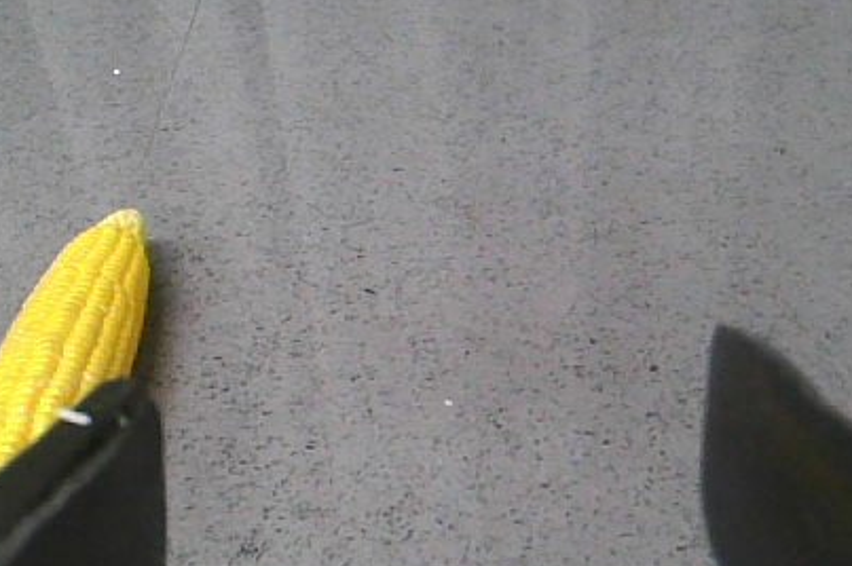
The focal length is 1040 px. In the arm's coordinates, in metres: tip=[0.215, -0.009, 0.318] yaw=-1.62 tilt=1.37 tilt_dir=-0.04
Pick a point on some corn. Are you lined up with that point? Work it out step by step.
Corn: pixel (47, 360)
Spot straight below the gripper: below the picture
Offset right in the picture: about -0.147 m
Offset up in the picture: about 0.191 m
Picture right, in the arm's axes = (cos(yaw), sin(yaw)) = (cos(-1.62), sin(-1.62)) = (-0.049, -0.999)
Picture up, in the arm's axes = (-sin(yaw), cos(yaw)) = (0.999, -0.049)
Move = offset right * picture right + offset up * picture up = -0.147 * (-0.049, -0.999) + 0.191 * (0.999, -0.049) = (0.198, 0.137) m
Target = tip + move = (0.215, -0.009) + (0.198, 0.137) = (0.413, 0.128) m
Distance to move = sqrt(0.198^2 + 0.137^2) = 0.241 m
Lined up (within 0.02 m)? 0.241 >= 0.02, so no
